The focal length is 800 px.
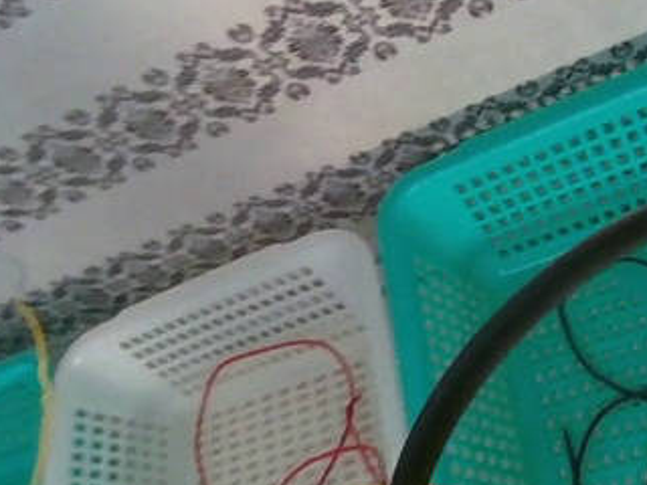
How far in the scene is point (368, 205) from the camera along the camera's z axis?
0.58 m

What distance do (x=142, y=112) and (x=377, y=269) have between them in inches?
6.65

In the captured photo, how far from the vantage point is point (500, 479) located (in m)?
0.45

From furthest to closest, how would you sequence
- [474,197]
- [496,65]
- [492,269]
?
[492,269] → [474,197] → [496,65]

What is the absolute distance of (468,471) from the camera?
42.3 centimetres

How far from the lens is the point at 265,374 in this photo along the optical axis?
1.975 ft

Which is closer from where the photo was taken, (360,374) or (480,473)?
(480,473)

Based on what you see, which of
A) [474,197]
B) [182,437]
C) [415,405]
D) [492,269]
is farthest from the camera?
[182,437]

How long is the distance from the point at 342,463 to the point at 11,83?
317mm

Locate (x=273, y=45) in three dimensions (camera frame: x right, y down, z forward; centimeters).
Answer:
(-2.7, -10.9, 44.3)

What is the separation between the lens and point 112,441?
1.924ft

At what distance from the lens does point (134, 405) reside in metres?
0.61

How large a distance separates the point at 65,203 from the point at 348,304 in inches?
8.06

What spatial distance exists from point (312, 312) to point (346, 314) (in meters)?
0.02

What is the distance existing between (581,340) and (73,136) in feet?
1.11

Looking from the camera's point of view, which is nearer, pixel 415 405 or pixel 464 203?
pixel 415 405

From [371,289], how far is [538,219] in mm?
125

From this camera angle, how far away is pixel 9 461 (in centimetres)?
71.4

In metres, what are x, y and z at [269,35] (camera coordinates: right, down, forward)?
(-0.029, -0.113, 0.436)

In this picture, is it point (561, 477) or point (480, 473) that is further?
point (561, 477)

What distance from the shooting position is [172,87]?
466mm

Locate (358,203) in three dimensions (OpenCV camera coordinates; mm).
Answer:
(26, -29, 577)

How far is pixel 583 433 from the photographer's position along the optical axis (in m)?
0.47
